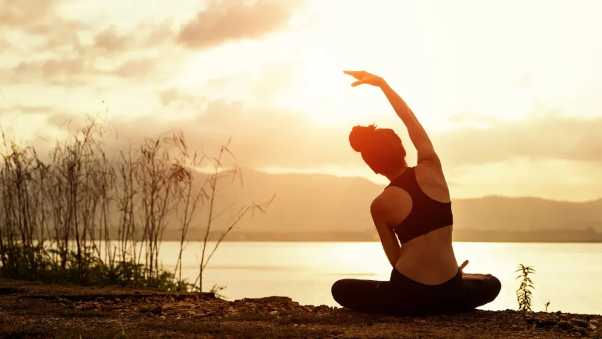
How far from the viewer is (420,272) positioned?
10.7 feet

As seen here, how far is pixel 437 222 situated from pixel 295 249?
72197 millimetres

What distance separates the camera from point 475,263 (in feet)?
129

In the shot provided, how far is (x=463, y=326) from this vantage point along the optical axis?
3152 millimetres

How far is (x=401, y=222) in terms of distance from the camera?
3.26 meters

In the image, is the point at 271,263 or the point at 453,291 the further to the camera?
the point at 271,263

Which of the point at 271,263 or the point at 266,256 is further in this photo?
the point at 266,256

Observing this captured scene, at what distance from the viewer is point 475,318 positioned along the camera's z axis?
340 cm

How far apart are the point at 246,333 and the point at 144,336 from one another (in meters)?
0.51

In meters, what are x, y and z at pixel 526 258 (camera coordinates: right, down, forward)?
(18.26, 7.21, 47.88)

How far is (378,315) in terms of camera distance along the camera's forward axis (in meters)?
3.52

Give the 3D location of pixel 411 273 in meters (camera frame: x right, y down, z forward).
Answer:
(0.61, 0.58, 3.28)

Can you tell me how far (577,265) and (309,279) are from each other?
22.6 meters

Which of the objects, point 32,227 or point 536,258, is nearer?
point 32,227

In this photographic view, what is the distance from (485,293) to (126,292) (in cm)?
305

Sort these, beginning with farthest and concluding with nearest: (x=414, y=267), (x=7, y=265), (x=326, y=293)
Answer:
1. (x=326, y=293)
2. (x=7, y=265)
3. (x=414, y=267)

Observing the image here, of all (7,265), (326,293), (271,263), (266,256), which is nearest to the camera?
(7,265)

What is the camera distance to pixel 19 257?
6.64 metres

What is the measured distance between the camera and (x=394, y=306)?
342 centimetres

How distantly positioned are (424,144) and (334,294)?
1.11 meters

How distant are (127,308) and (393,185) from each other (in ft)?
7.24

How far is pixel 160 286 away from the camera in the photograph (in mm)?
6254

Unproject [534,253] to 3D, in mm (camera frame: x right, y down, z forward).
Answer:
(26152, 9465, 66312)
